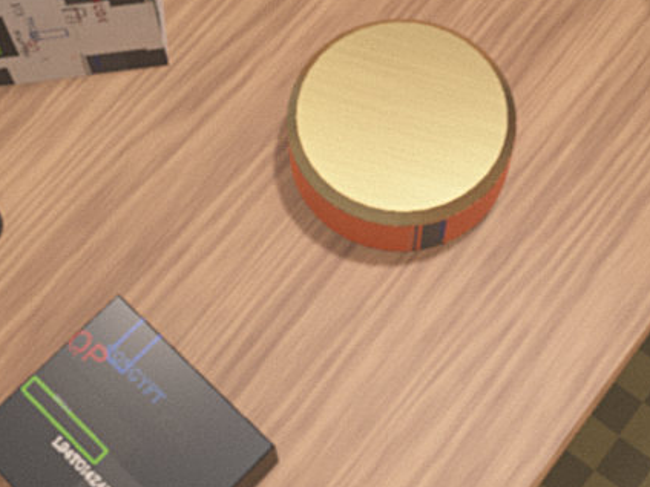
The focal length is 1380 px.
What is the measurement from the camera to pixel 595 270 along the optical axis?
0.520m

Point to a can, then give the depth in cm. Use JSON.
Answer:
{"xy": [400, 134], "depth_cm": 50.3}

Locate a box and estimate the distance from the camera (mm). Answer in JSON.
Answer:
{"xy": [124, 449], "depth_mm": 471}

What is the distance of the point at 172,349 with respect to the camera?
483mm

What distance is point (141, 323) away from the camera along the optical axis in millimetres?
487

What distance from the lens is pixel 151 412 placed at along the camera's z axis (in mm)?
475

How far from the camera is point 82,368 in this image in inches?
18.96

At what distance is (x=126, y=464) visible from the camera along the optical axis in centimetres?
46.9

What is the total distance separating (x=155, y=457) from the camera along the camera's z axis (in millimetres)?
470
